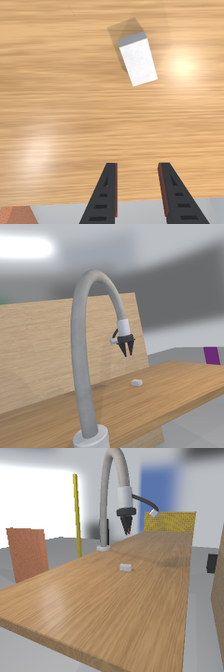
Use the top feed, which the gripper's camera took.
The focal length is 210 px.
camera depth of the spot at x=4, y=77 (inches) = 9
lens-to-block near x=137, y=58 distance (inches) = 8
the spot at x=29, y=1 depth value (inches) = 8
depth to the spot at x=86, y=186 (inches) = 14
